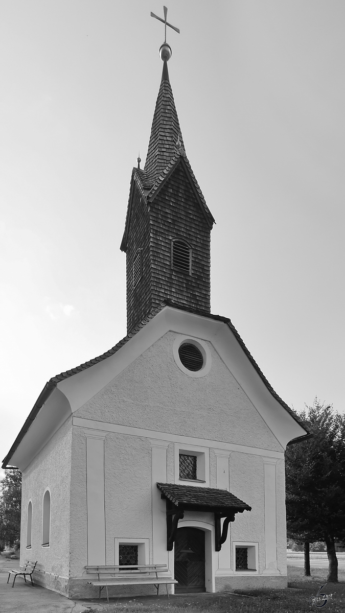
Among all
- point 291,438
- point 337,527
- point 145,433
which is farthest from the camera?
point 337,527

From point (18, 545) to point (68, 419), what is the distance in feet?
147

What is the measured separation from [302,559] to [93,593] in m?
42.6

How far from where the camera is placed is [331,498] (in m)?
25.2

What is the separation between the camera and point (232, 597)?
12.9 metres

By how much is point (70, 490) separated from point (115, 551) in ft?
5.88

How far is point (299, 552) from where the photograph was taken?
219ft

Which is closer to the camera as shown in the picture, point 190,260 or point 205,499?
point 205,499

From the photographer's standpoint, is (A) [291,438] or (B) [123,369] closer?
(B) [123,369]

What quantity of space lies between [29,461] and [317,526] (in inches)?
536

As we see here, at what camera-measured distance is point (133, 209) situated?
66.0ft

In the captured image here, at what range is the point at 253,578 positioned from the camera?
15328 mm

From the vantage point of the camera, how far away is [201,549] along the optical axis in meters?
15.0

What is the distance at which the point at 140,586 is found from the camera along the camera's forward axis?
13.1 metres

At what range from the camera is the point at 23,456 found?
19.9m

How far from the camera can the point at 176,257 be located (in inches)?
717

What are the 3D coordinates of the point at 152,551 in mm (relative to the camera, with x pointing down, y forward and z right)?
(5992, 13766, -487)

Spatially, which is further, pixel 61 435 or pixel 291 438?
pixel 291 438

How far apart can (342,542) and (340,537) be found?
0.83 meters

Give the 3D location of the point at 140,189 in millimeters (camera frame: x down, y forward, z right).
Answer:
(-3944, 19016, -1088)

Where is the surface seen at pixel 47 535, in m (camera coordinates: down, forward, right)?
(6.46, 15.91, -3.52)

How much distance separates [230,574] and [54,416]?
6293 millimetres

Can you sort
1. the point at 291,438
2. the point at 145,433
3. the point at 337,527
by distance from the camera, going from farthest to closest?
1. the point at 337,527
2. the point at 291,438
3. the point at 145,433
